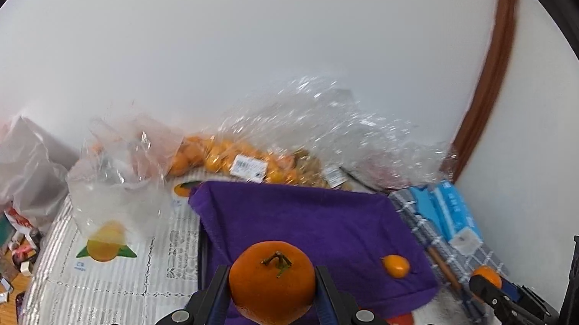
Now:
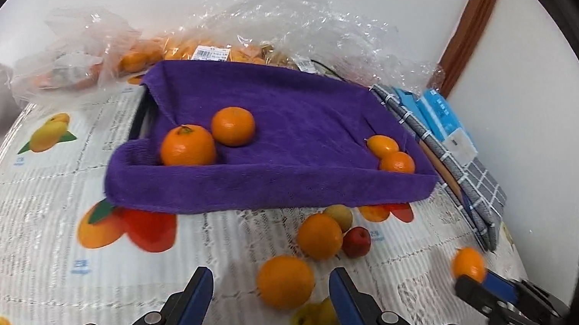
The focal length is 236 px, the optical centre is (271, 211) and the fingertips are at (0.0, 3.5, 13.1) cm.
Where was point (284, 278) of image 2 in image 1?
out of view
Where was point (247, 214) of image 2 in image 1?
out of view
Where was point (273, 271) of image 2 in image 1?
out of view
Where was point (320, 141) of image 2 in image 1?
[344, 266]
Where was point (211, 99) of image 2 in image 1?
[253, 225]
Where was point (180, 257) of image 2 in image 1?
out of view
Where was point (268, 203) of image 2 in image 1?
out of view
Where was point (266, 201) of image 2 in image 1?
out of view
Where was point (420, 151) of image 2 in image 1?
[428, 260]
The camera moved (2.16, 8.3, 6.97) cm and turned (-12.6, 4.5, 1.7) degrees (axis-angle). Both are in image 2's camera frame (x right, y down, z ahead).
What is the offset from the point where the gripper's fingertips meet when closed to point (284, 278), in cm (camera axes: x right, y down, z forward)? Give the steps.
Same point in image 1: out of view, so can't triangulate
Depth by eye ≈ 13.2 cm
Right of the camera = (x − centre x) × depth ÷ focal length = (284 − 271) × 13.2 ÷ 236 = 0.7 cm
Down from the camera = (y − centre y) × depth ÷ focal length = (278 − 211) × 13.2 ÷ 236 = 3.7 cm
Offset = (right, down, depth) − fingertips = (0.7, 3.7, 13.2) − (0.0, 3.5, 13.1) = (0.7, 0.2, 0.1) cm
Would the fingertips close on that exact spot? yes
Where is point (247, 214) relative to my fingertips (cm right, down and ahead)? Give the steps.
Same point in image 1: out of view, so can't triangulate
Depth by eye ≈ 18.2 cm
Right of the camera = (x − centre x) × depth ÷ focal length = (247 − 271) × 18.2 ÷ 236 = -1.9 cm
Down from the camera = (y − centre y) × depth ÷ focal length = (214 − 211) × 18.2 ÷ 236 = 0.2 cm
Offset = (right, down, depth) − fingertips = (-1.9, 0.2, 18.2) − (0.0, 3.5, 13.1) = (-1.9, -3.3, 5.1) cm
Would the fingertips close on that exact spot? no
